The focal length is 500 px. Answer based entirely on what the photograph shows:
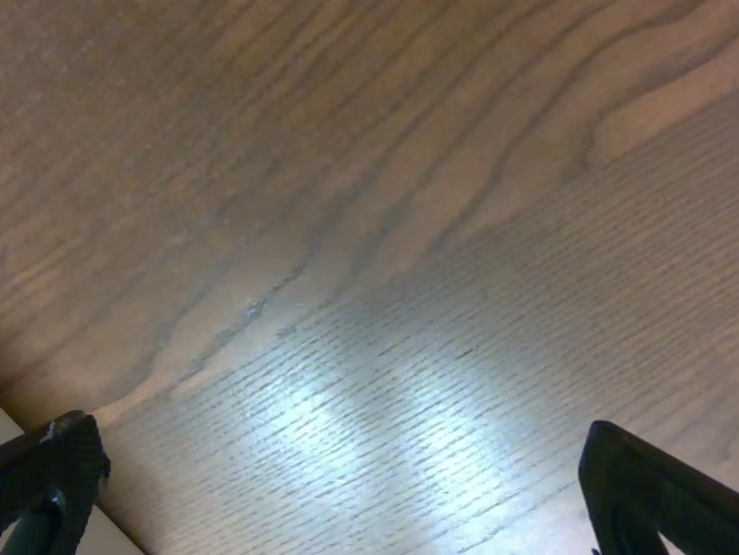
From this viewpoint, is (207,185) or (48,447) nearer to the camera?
(48,447)

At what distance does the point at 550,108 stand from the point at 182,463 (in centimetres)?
24.7

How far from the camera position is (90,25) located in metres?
0.19

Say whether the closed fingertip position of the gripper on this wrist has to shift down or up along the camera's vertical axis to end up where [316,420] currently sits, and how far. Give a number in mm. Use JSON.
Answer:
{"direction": "down", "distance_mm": 38}

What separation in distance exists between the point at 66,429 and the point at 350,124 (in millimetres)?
160

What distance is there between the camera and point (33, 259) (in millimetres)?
217

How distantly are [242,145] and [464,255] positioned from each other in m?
0.11

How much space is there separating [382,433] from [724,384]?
0.568ft

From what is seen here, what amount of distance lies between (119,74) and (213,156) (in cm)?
4.9

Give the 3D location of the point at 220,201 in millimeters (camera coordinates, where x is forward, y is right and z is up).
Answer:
(215, -65, 33)

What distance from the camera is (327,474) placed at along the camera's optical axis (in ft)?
0.87

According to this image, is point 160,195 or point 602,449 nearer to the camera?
point 602,449

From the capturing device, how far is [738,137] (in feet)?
0.73

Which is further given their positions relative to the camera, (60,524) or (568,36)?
(568,36)

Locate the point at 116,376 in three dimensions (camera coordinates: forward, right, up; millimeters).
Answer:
(239, -126, -49)

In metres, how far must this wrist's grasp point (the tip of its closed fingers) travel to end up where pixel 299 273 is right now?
0.14

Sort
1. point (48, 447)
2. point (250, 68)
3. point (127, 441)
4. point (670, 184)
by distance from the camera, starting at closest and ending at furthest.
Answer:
point (48, 447)
point (250, 68)
point (670, 184)
point (127, 441)

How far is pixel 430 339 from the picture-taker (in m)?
0.24

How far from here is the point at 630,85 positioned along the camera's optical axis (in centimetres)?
21.1

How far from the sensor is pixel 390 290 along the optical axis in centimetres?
23.4

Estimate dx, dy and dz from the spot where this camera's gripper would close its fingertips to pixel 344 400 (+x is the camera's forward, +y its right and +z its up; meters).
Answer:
(0.157, -0.006, -0.027)

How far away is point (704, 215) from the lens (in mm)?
232

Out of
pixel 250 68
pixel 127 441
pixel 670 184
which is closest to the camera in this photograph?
pixel 250 68

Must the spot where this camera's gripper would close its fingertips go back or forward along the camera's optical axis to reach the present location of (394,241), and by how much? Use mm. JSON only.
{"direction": "forward", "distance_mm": 132}

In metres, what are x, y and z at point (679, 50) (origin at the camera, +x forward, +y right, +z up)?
(0.208, 0.124, 0.091)

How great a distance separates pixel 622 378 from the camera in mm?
257

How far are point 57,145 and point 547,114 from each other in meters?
0.21
